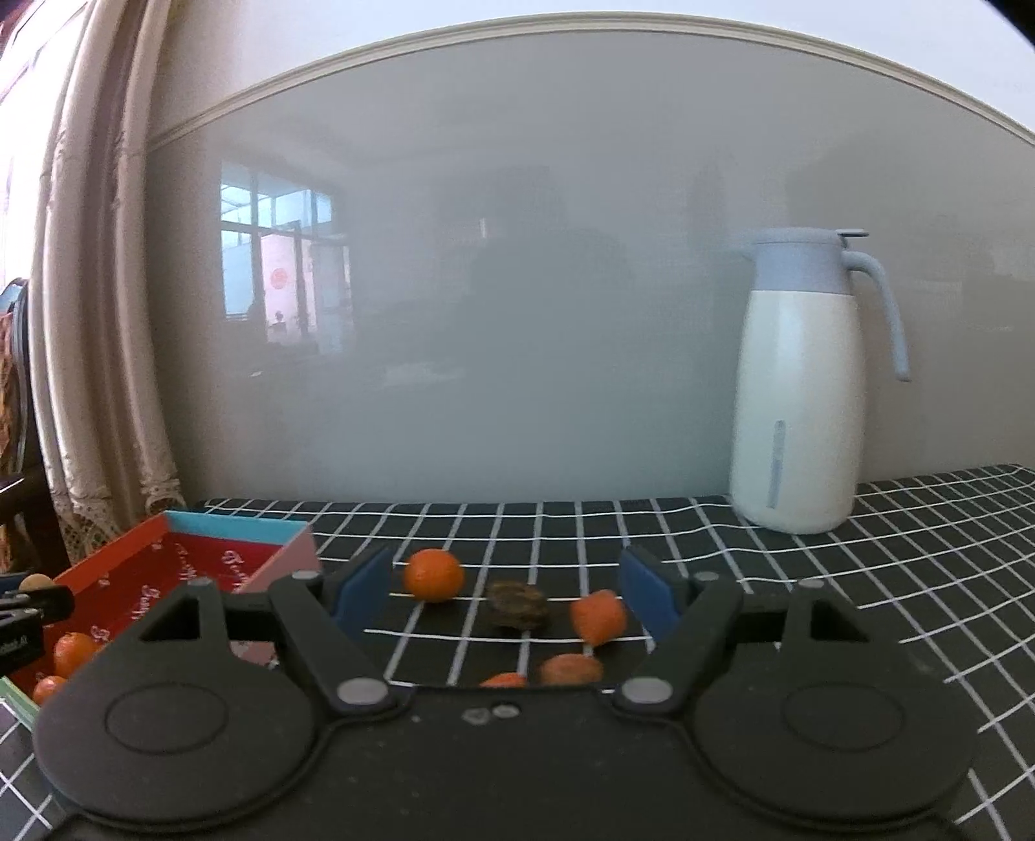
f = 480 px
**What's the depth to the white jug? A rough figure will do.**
about 338 mm

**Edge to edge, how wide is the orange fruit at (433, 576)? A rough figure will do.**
about 42 mm

